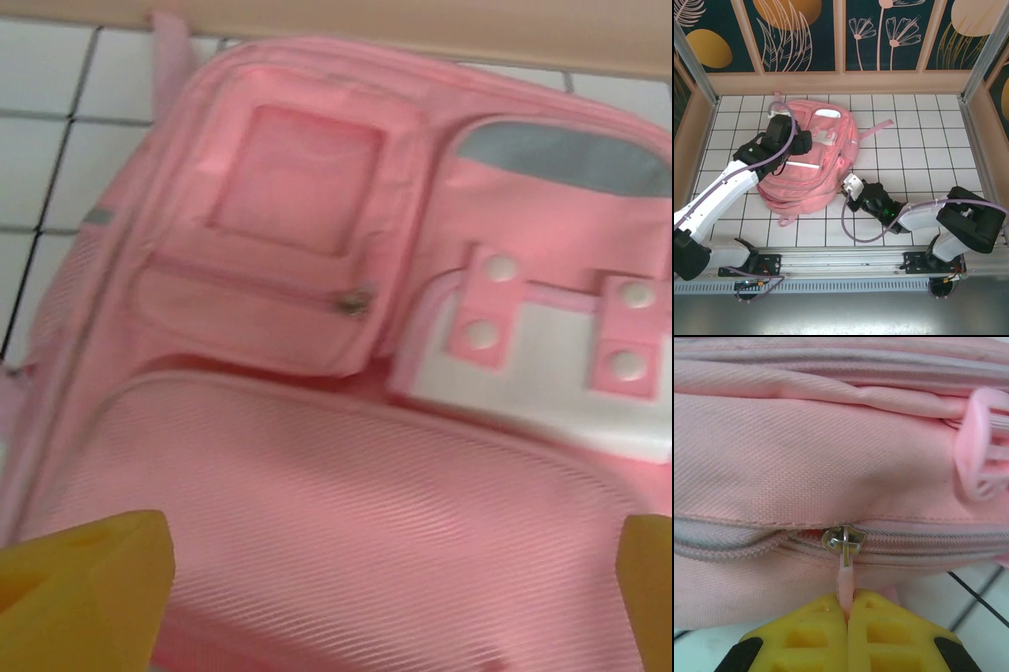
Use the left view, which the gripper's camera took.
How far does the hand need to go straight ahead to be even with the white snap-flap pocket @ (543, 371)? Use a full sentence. The forward distance from the fingertips along the gripper's axis to the white snap-flap pocket @ (543, 371) is 124 mm.
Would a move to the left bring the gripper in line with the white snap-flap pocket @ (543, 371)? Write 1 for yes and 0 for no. 0
